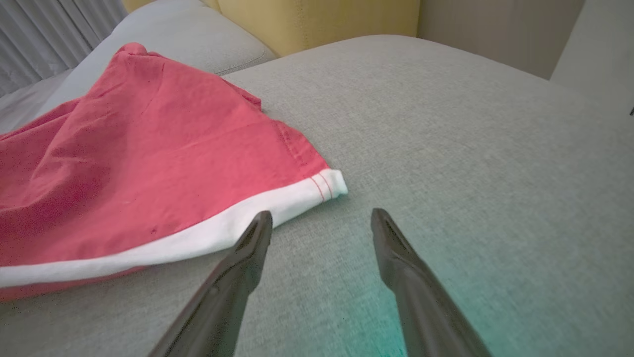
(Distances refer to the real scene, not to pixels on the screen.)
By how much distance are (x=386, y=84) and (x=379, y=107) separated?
4.6 cm

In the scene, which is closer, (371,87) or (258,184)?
(258,184)

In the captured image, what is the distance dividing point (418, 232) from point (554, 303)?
66 millimetres

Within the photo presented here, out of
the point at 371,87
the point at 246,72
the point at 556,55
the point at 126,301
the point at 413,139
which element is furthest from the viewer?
the point at 556,55

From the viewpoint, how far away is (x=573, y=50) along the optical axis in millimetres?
524

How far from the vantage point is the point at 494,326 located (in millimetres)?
105

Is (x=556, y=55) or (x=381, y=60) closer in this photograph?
(x=381, y=60)

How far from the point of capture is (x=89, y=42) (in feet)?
8.225

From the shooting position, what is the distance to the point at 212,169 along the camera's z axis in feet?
0.548

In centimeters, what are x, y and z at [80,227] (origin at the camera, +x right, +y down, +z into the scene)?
(-14.5, 1.8, 14.5)

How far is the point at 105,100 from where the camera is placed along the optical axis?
0.607 feet

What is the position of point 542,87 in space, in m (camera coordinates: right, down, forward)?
(0.204, -0.101, 0.213)

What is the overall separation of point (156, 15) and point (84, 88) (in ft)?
3.153

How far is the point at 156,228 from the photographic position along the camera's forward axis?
14.3 centimetres

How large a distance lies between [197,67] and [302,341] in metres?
0.552

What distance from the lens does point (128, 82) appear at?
0.193m

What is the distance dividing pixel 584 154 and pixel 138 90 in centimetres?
32.9

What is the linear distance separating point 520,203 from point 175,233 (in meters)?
0.200

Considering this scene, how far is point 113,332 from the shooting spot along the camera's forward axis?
11.8 cm

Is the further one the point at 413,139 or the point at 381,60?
the point at 381,60

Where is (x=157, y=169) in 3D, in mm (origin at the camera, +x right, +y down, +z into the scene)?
(-113, -21, 172)

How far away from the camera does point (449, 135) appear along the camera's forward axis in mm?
179

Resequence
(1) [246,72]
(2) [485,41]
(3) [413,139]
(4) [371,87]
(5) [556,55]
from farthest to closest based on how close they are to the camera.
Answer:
(5) [556,55], (2) [485,41], (1) [246,72], (4) [371,87], (3) [413,139]
